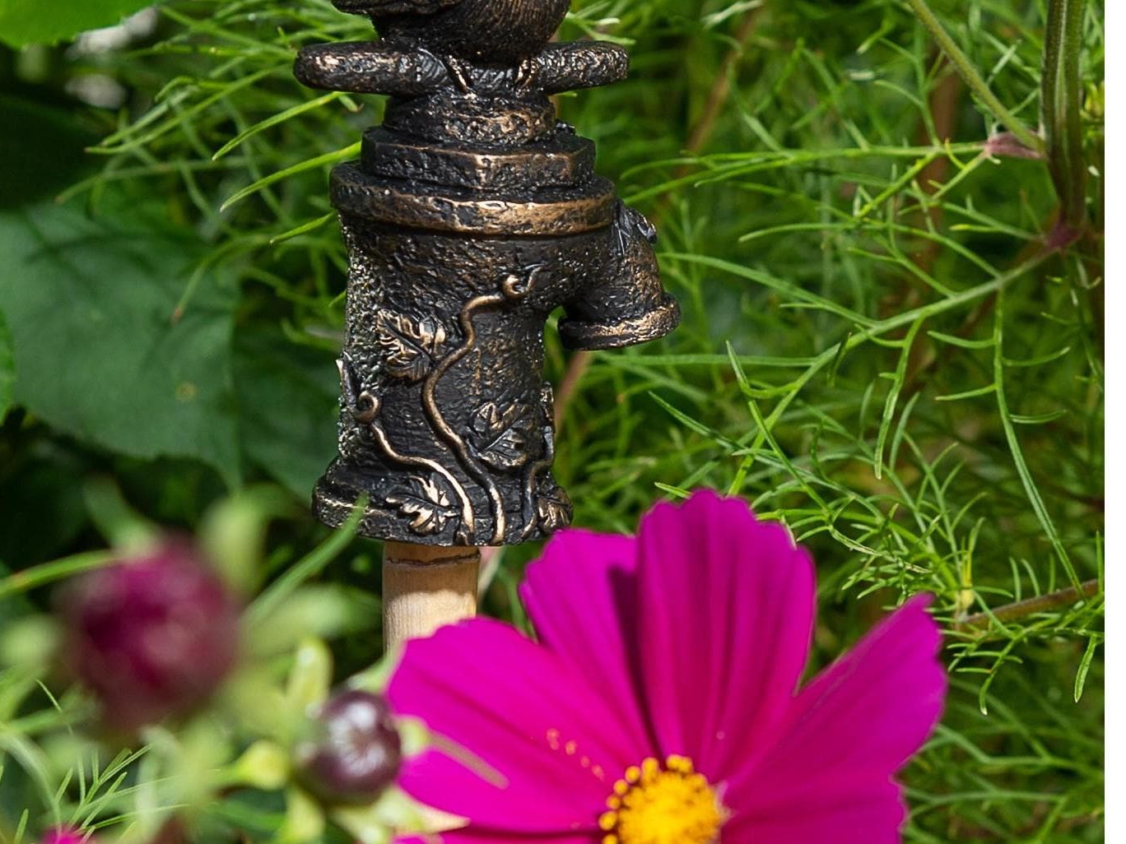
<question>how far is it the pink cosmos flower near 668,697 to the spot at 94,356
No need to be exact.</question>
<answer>Straight line: 17 centimeters.</answer>
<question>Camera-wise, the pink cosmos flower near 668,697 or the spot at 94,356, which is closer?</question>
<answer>The pink cosmos flower near 668,697 is in front.</answer>
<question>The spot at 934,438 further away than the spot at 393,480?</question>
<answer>yep</answer>
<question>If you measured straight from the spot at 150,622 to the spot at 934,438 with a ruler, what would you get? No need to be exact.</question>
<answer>It's about 31 centimeters.</answer>
